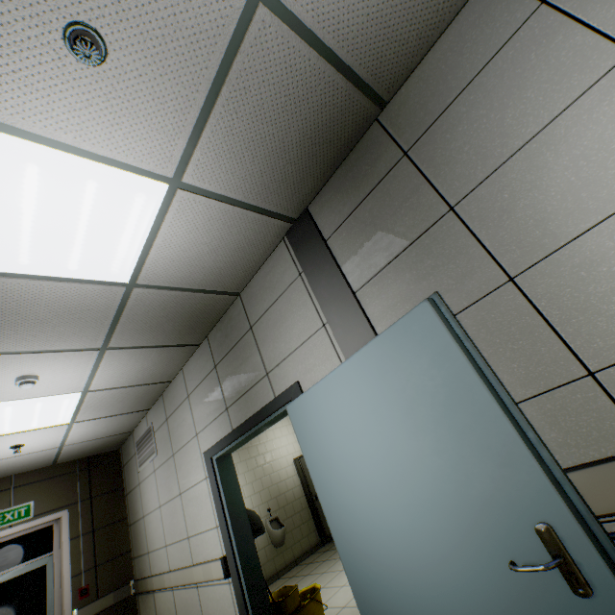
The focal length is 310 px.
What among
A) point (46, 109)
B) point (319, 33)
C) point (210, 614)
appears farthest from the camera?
point (210, 614)

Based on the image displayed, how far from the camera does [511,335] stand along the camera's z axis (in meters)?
1.44

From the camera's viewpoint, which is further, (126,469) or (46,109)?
(126,469)

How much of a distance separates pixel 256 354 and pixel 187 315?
32.0 inches

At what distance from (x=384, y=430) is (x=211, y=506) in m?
2.67

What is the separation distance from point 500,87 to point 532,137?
1.09ft

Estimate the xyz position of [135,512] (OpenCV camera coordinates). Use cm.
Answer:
(-290, 345, 517)

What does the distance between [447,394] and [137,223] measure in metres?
2.06

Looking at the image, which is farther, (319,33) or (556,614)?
(319,33)

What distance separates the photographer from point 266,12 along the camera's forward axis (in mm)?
1348

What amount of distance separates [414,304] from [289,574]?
7.06 meters

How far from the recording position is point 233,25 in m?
1.34

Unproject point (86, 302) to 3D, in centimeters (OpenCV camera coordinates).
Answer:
(-171, -4, 238)

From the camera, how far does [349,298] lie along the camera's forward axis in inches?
82.3

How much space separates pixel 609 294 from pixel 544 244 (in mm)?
308

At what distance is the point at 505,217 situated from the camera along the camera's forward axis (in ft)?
4.83

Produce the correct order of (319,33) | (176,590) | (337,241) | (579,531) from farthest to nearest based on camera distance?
(176,590) > (337,241) > (319,33) > (579,531)

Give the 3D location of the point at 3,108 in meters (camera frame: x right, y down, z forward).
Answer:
(-1.27, -0.83, 1.28)

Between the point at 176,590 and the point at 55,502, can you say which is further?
the point at 55,502

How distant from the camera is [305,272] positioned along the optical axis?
241 centimetres

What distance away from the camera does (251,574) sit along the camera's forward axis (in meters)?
2.93

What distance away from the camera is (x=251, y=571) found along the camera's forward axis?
9.66 ft

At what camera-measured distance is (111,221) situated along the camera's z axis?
190 cm
